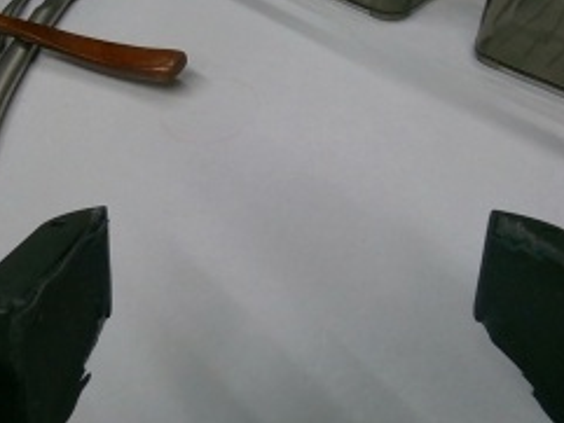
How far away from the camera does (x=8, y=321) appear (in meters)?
0.058

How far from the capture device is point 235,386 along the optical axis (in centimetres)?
12.8

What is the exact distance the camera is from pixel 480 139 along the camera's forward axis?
18.0 cm

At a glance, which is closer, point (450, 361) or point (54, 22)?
point (450, 361)

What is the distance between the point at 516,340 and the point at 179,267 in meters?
0.093

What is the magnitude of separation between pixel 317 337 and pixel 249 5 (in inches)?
6.74

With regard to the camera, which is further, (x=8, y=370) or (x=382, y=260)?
(x=382, y=260)

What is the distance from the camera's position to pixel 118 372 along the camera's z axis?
131mm

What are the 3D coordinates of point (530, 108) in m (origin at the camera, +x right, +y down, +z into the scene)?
(0.088, -0.037, 0.188)

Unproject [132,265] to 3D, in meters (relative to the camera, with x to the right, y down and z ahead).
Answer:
(-0.046, 0.016, 0.152)

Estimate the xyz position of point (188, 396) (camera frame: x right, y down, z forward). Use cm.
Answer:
(-2.4, 4.6, 12.7)

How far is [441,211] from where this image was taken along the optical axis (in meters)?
0.161

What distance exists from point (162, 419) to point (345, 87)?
5.39 inches

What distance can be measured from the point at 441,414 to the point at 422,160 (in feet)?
0.274

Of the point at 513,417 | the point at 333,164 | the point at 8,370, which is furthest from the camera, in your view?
the point at 333,164

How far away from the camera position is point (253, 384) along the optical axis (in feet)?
0.423

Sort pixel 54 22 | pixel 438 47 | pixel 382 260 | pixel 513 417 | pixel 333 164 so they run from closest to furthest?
pixel 513 417 → pixel 382 260 → pixel 333 164 → pixel 438 47 → pixel 54 22

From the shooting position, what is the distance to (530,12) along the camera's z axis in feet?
0.606

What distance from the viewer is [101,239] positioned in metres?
0.084

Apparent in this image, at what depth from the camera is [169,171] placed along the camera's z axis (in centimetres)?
17.5

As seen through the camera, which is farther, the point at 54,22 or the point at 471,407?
the point at 54,22

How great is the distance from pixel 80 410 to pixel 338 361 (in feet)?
0.218

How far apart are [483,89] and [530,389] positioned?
114 mm
